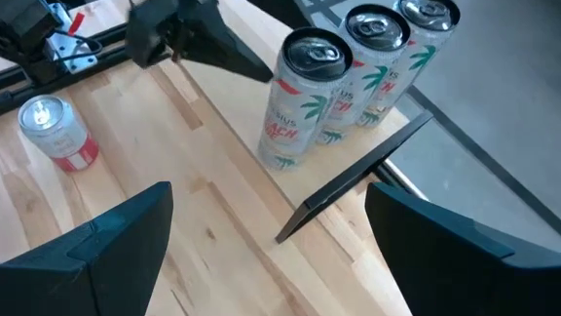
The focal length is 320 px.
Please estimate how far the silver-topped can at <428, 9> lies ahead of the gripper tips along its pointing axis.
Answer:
Still 20.5 cm.
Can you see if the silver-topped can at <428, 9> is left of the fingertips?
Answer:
no
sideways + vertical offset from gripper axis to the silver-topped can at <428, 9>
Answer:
Move 14.7 cm to the right and 7.0 cm up.
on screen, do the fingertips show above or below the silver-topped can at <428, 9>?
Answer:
In the camera image, the fingertips are below the silver-topped can at <428, 9>.
